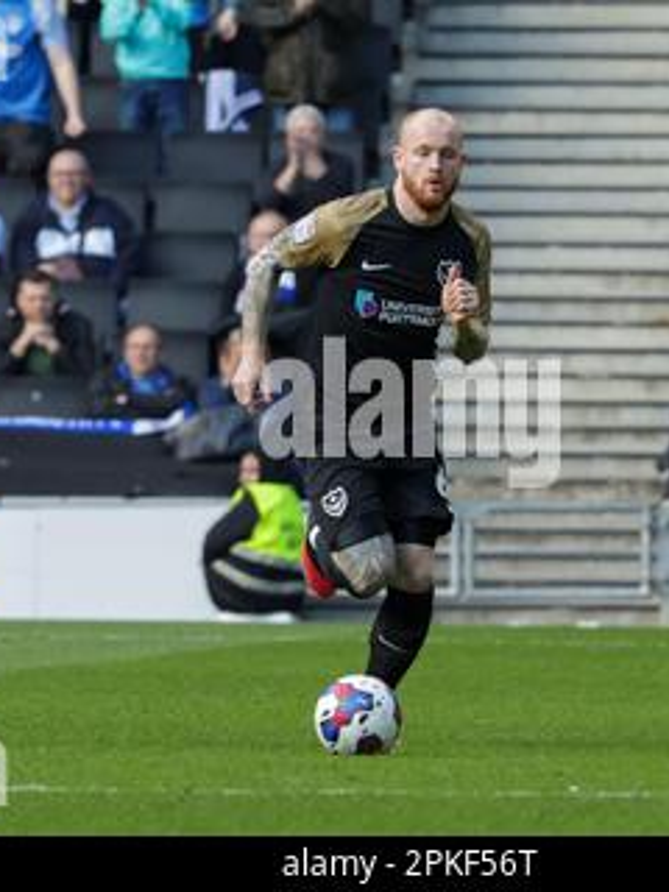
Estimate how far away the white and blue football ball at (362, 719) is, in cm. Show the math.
Endpoints: (313, 714), (401, 714)
True size ≈ 30.8 cm
Size in the image = 401 - 313 = 88 px
Focal length ≈ 3910 px
Depth = focal length * true size / size in the image = 3910 * 30.8 / 88 = 1368.5 cm
